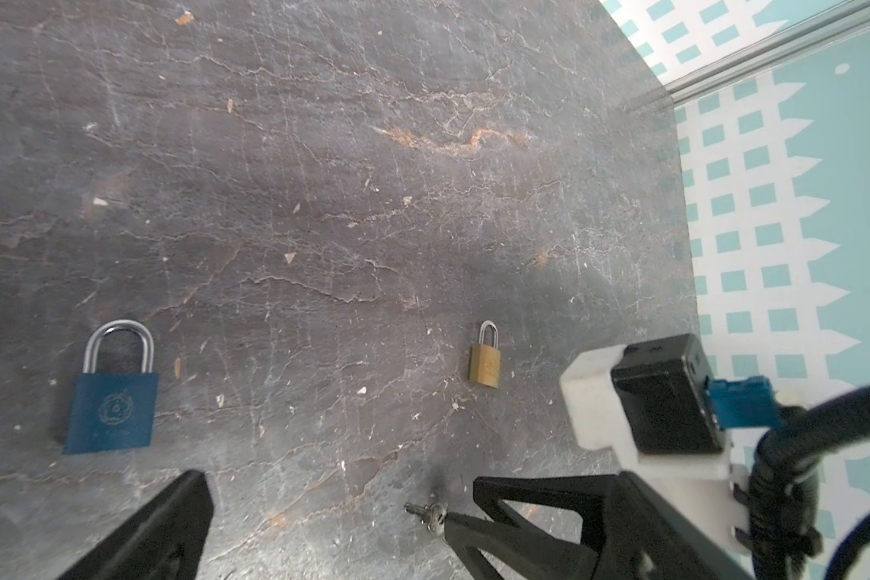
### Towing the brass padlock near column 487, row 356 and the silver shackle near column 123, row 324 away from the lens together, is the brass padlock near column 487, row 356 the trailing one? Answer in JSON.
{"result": "no"}

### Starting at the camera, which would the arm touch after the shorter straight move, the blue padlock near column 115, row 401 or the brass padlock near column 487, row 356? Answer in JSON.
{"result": "the blue padlock"}

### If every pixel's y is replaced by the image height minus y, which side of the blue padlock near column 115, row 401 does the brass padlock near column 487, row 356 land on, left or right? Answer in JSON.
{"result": "right"}

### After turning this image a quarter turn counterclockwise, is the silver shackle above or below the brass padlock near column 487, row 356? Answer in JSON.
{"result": "below"}

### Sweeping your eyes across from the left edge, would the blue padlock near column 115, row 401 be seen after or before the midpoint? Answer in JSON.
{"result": "before"}

